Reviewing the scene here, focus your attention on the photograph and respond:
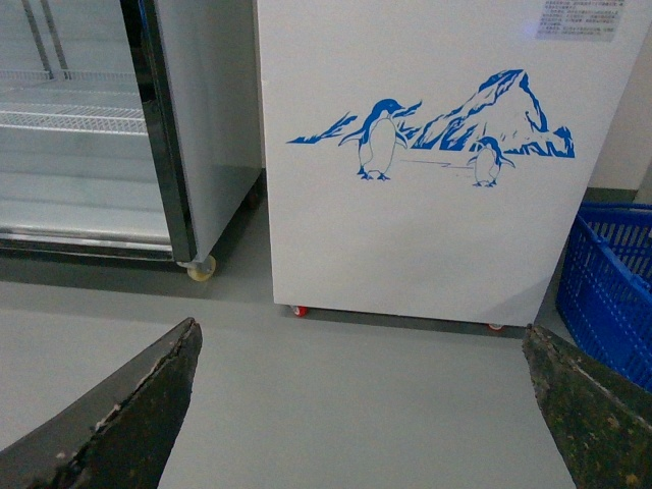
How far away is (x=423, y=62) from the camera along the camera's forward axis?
0.559m

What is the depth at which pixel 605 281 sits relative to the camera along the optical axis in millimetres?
701

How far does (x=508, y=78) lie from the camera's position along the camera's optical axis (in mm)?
553

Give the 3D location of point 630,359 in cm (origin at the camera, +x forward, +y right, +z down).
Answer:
(64.4, 48.8, 17.4)

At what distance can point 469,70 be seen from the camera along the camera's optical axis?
1.824 ft

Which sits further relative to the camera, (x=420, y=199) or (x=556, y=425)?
(x=420, y=199)

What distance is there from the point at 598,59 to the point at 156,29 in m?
0.607

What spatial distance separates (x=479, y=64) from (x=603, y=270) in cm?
42.8

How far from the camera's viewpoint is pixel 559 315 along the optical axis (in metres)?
0.831

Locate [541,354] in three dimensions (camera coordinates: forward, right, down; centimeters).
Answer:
(9.2, 4.9, 2.4)

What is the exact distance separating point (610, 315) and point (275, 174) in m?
0.615

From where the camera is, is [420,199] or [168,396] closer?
[168,396]

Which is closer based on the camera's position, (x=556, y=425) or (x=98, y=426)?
(x=98, y=426)

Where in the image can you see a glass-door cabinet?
(195, 133)

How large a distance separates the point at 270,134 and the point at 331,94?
0.375 ft

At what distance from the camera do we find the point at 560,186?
24.41 inches

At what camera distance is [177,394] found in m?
0.087

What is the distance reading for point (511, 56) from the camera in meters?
0.541

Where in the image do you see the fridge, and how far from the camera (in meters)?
(428,225), 0.678 meters
